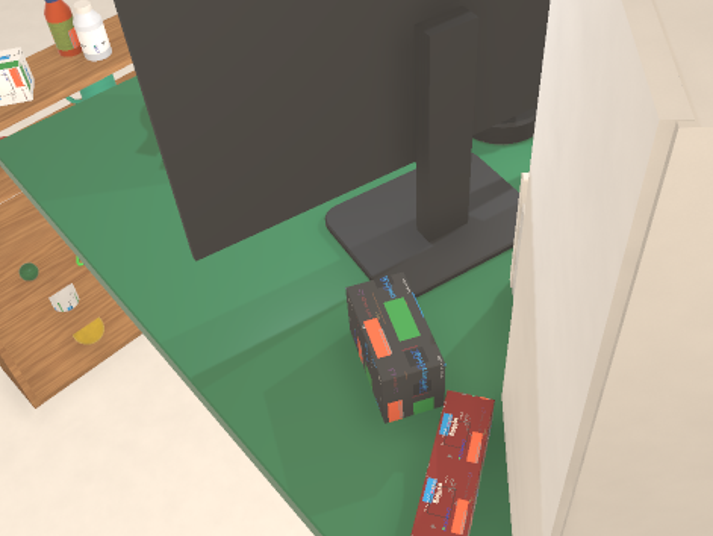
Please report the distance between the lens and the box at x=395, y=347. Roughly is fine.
75 cm
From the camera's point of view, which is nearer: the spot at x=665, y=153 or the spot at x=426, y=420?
The spot at x=665, y=153
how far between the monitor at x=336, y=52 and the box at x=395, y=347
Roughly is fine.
27 cm
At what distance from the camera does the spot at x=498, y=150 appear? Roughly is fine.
104 cm
